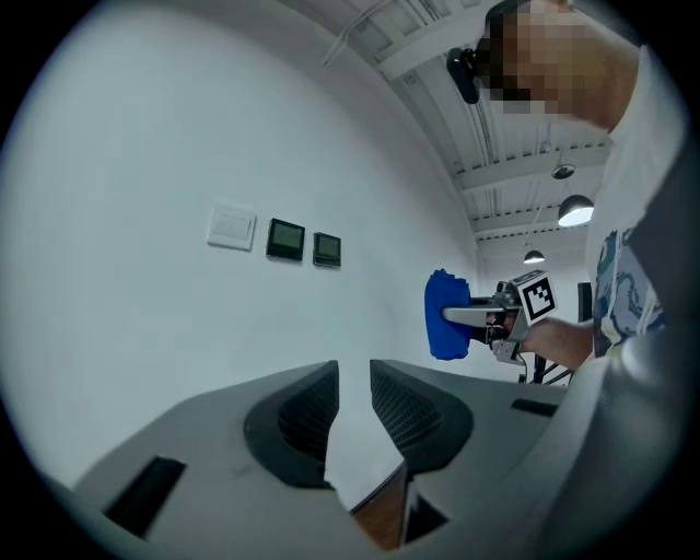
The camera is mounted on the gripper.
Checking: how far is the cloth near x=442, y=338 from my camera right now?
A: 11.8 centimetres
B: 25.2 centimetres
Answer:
B: 25.2 centimetres
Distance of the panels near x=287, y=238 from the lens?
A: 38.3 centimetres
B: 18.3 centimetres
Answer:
A: 38.3 centimetres
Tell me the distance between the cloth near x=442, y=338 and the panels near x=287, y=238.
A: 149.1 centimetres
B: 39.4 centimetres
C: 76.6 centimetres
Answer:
B: 39.4 centimetres
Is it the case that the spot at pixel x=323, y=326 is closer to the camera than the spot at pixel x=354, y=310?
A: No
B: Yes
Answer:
B: Yes
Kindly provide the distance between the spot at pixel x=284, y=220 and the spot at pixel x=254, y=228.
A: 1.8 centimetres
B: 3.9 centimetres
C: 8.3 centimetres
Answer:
C: 8.3 centimetres
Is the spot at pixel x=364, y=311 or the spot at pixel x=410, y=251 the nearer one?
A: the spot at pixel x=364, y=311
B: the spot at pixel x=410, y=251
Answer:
A: the spot at pixel x=364, y=311
